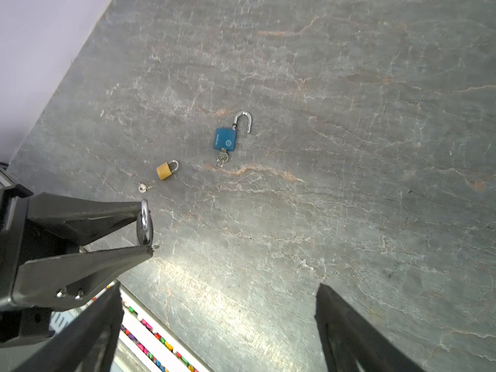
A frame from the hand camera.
Suppose the picture is rotated 270 degrees counterclockwise. Is the small brass padlock seen at (166, 170) then in the bottom or top half?
top
Would choosing the blue padlock seen at (225, 140) be an error if the request was for whichever of the blue padlock seen at (225, 140) and the loose key seen at (144, 187) is further left in the image?
yes
Which way should the wrist shift in the image, right or left, to go from hovering above the loose key seen at (144, 187) to hovering above the blue padlock seen at (225, 140)?
right
